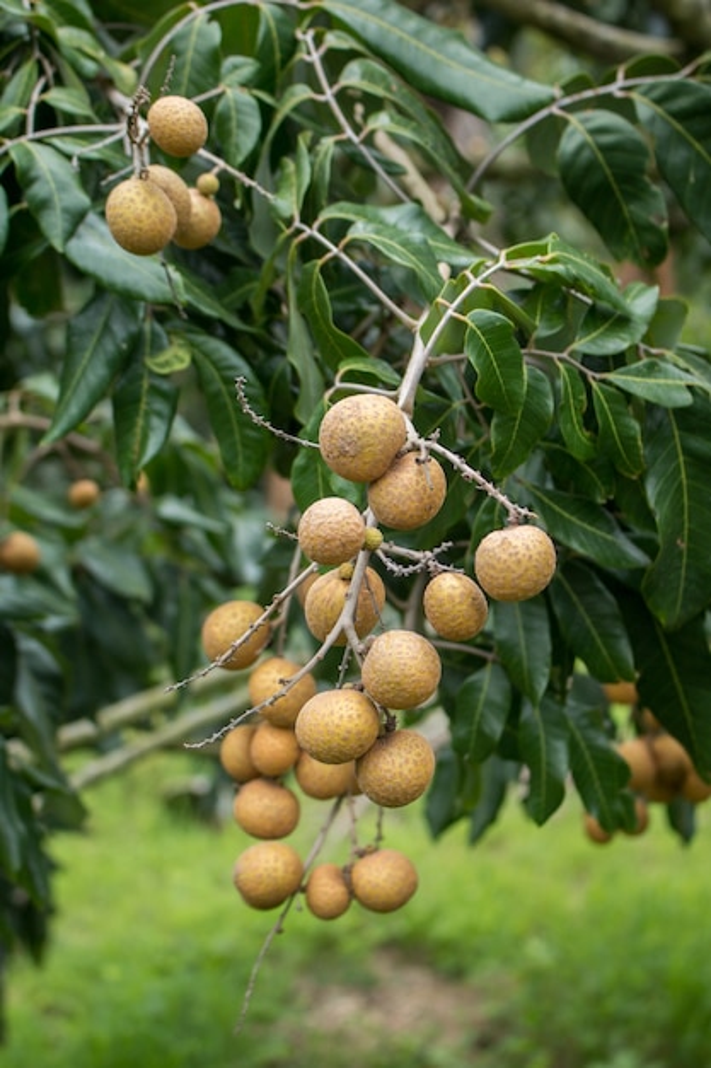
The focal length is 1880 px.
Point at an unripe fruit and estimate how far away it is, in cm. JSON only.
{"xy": [362, 435], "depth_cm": 51.0}
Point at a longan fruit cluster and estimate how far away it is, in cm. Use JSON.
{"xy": [166, 190], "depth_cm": 61.9}
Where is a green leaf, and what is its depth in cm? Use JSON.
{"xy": [227, 408], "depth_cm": 66.6}
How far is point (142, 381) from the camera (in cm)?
67.8
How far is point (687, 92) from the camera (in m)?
0.732
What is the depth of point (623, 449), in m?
0.613
